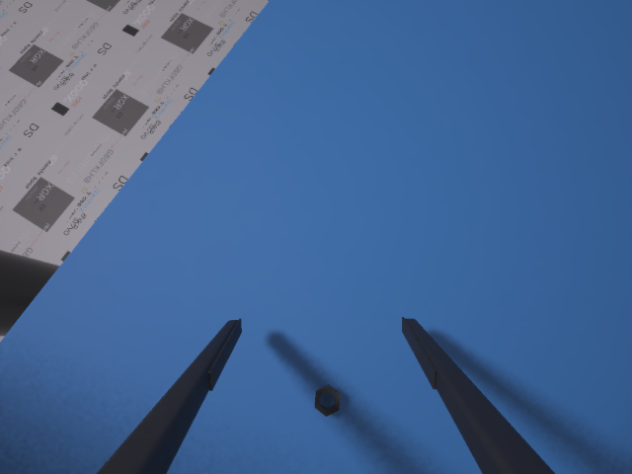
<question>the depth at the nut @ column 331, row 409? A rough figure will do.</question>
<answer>5 in.</answer>
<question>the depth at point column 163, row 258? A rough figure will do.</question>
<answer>6 in.</answer>
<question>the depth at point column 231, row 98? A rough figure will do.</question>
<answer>7 in.</answer>
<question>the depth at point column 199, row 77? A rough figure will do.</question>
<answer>41 in.</answer>
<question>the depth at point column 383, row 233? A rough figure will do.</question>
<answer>6 in.</answer>
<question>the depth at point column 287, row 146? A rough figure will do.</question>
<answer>7 in.</answer>
